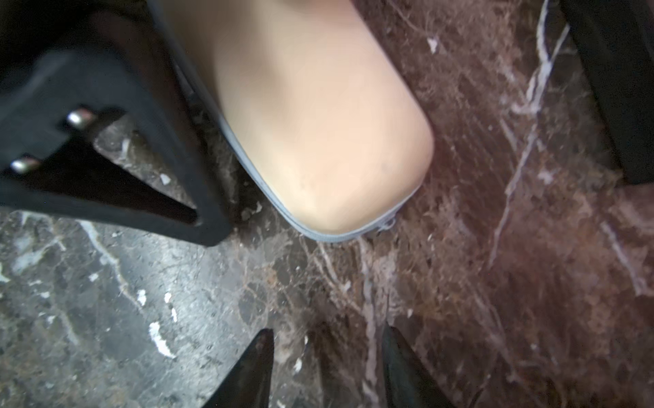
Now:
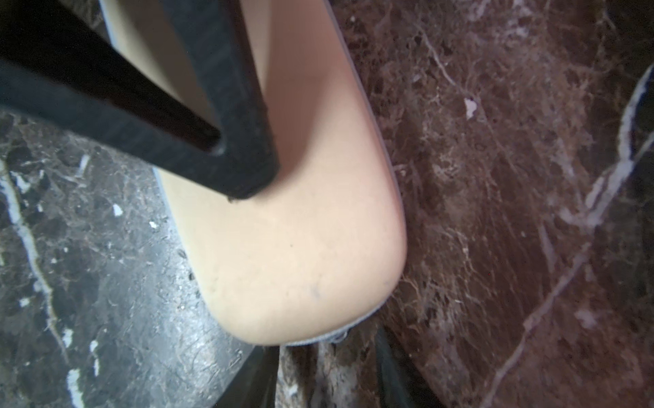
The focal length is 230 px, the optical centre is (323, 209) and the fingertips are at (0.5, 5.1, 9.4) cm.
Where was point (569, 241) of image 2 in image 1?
[522, 126]
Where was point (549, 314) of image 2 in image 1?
[521, 180]
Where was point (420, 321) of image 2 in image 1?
[432, 208]
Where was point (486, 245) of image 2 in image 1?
[467, 141]
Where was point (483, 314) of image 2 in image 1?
[476, 191]
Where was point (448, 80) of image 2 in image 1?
[412, 27]
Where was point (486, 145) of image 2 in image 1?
[450, 69]
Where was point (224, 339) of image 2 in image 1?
[282, 261]
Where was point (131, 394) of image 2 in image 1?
[210, 329]
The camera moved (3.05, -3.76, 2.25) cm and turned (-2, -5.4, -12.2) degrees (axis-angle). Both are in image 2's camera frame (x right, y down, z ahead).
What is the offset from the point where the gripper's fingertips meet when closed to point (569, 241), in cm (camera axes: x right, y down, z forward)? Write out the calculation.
In image 1: (522, 126)
Lens distortion: small, but non-square pixels can throw off triangulation
Estimated depth ≈ 10.4 cm
Right of the camera = (x - centre x) × depth / focal length = (569 - 323) × 10.4 / 230 = 11.1 cm
Down from the camera = (y - centre y) × depth / focal length = (241 - 209) × 10.4 / 230 = 1.4 cm
Offset = (right, down, depth) - fingertips = (11.1, 1.4, 10.4) - (0.5, 5.1, 9.4) = (10.6, -3.7, 1.0) cm
Between the fingers? no
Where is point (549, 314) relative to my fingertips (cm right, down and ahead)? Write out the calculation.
In image 1: (521, 180)
Lens distortion: small, but non-square pixels can throw off triangulation
Estimated depth ≈ 10.2 cm
Right of the camera ≈ 10.1 cm
Down from the camera ≈ 4.4 cm
Offset = (right, down, depth) - fingertips = (10.1, 4.4, 10.2) - (0.5, 5.1, 9.4) = (9.6, -0.7, 0.8) cm
Between the fingers? no
